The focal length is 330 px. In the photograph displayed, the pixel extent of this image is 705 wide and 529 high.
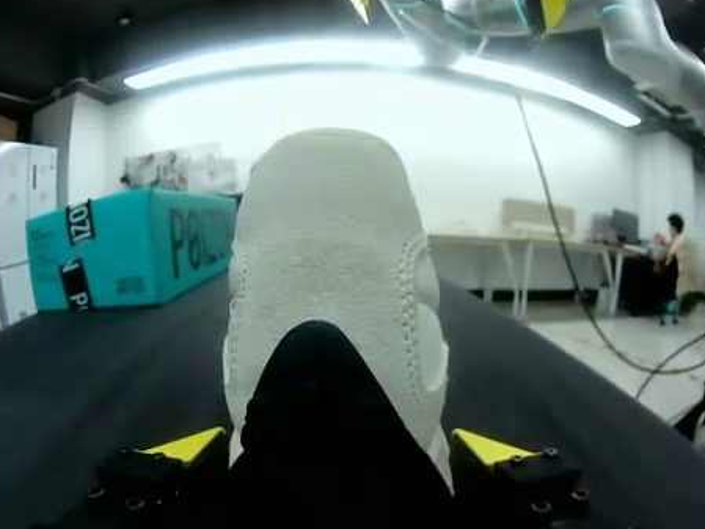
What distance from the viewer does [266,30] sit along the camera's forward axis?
2.313 meters

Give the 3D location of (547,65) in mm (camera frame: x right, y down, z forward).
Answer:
(1898, -2043, 2421)

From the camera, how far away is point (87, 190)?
8.547ft

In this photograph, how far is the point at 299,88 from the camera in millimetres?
2947

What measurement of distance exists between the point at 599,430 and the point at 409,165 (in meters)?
3.144

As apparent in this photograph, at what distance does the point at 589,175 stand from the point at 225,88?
164.40 inches

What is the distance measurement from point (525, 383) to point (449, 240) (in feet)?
8.519

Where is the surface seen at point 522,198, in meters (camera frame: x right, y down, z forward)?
(1.784, -0.746, 3.155)

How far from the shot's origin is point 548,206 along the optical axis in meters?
2.970

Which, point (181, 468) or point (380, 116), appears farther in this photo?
point (380, 116)

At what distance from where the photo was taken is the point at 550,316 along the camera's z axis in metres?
2.808

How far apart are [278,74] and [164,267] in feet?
10.582

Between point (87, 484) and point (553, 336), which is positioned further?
point (553, 336)

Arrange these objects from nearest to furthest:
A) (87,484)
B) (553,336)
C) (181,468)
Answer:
(181,468) < (87,484) < (553,336)

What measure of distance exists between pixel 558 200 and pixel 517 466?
393.8cm

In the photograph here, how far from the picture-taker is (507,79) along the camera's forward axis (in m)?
2.816

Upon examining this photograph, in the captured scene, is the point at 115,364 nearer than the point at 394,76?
Yes

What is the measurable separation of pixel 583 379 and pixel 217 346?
286 millimetres

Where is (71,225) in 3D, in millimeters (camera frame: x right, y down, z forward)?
(-400, -75, 350)

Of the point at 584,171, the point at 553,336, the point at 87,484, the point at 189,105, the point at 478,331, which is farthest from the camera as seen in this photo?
the point at 584,171

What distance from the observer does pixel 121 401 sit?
0.156 m

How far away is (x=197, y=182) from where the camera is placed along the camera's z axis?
9.018ft

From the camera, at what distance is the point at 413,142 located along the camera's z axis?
10.012 ft
